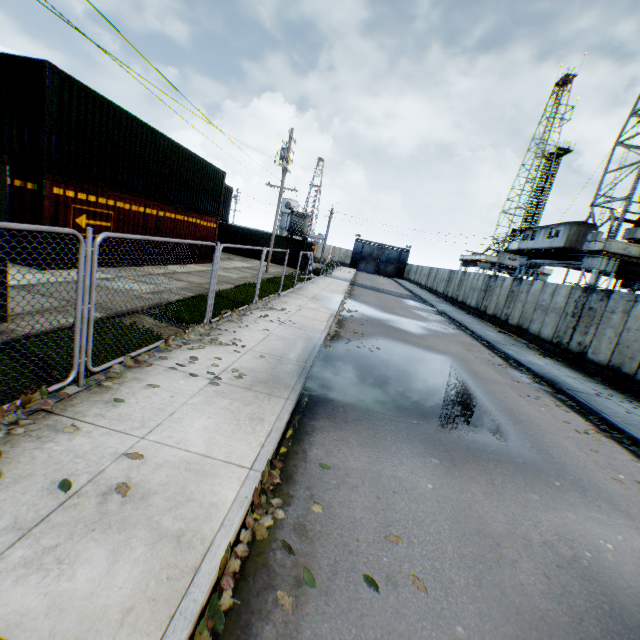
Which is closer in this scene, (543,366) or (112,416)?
(112,416)

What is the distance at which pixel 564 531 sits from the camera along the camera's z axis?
409 centimetres

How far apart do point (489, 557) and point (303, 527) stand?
204 centimetres

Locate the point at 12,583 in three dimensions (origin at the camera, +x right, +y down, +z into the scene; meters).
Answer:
(-2.07, 1.77, 2.15)

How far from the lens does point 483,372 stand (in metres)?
10.6

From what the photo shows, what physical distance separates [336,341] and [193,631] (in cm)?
844

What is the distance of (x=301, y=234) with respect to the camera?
137 ft

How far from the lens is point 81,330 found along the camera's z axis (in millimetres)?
4340

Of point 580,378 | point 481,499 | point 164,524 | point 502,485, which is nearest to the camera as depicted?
point 164,524

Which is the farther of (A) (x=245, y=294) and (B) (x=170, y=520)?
(A) (x=245, y=294)

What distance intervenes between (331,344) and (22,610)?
834cm

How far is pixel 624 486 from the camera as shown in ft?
18.0

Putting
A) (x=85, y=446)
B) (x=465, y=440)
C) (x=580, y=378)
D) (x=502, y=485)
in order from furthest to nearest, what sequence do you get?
(x=580, y=378) → (x=465, y=440) → (x=502, y=485) → (x=85, y=446)

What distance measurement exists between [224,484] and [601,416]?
32.0 ft

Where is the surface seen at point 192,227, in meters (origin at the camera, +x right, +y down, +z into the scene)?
(-7.42, -5.38, 18.62)

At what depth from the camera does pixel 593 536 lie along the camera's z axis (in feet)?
13.5

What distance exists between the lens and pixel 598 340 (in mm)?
12883

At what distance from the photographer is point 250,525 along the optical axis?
10.4ft

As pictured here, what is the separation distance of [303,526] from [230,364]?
3.68 metres

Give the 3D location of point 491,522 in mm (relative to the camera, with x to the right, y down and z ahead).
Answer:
(2125, 2509, 3965)

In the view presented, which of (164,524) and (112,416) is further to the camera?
(112,416)

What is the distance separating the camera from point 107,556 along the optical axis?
245 centimetres

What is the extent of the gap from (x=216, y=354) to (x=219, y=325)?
1914 millimetres
